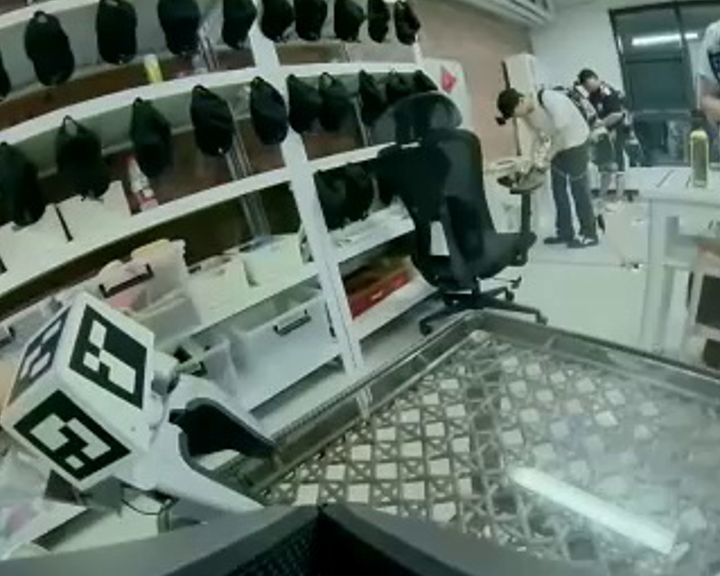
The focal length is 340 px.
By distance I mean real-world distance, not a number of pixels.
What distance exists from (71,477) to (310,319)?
1302 mm

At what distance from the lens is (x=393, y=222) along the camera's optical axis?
185.2 cm

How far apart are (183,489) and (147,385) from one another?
7.2cm

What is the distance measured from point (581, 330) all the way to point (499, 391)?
1.444 m

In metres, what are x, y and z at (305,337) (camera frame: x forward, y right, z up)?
(1.494, -0.241, -0.220)

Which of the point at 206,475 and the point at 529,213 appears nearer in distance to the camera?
the point at 206,475

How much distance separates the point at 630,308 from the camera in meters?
1.621

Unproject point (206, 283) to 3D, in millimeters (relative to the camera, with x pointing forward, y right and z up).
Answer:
(1192, -567, 26)

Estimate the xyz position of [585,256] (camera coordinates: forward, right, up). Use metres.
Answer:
(2.384, 1.701, 0.273)

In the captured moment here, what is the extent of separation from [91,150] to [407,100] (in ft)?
3.766

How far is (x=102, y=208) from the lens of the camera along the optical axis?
3.255ft

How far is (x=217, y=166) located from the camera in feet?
5.700

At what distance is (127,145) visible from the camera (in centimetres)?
138.6

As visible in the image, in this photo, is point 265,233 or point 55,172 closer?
point 55,172

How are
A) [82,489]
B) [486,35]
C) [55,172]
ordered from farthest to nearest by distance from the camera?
[486,35] > [55,172] > [82,489]

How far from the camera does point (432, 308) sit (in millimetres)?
2157

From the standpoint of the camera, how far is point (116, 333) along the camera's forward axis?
0.561 ft

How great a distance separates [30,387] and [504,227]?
2988 mm

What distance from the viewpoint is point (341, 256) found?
1.591m

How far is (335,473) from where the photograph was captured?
0.362m

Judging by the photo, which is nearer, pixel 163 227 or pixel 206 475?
pixel 206 475

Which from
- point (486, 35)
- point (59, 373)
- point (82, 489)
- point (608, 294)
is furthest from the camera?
point (486, 35)

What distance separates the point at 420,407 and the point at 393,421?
4.3cm
